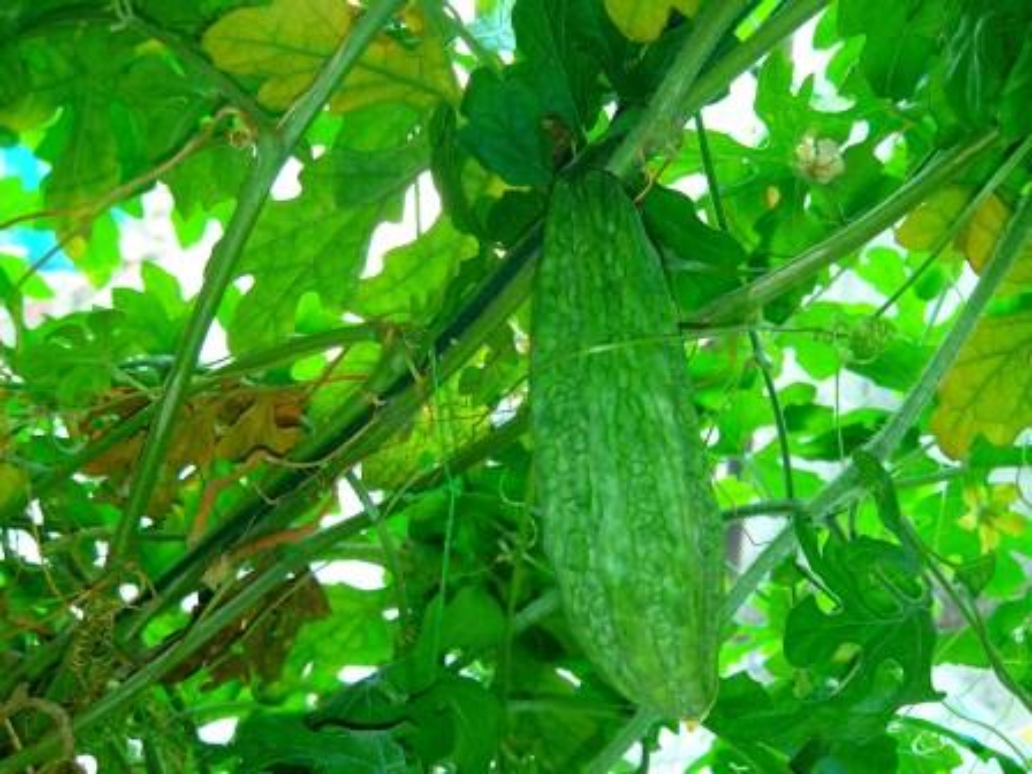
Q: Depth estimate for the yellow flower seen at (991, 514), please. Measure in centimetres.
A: Along the camera's viewing axis, the yellow flower seen at (991, 514) is 137 cm out.
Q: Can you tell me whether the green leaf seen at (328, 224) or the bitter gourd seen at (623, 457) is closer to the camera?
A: Of the two, the green leaf seen at (328, 224) and the bitter gourd seen at (623, 457), the one nearest the camera is the bitter gourd.
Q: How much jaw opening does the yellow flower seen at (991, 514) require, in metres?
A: A grasp on the yellow flower seen at (991, 514) requires a jaw opening of about 0.03 m.
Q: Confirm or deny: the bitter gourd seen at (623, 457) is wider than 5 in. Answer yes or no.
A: No
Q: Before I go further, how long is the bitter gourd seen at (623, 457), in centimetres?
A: At full length, the bitter gourd seen at (623, 457) measures close to 21 cm.
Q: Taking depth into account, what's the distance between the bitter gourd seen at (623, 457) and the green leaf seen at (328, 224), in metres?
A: The 3D distance between the bitter gourd seen at (623, 457) and the green leaf seen at (328, 224) comes to 0.30 m.
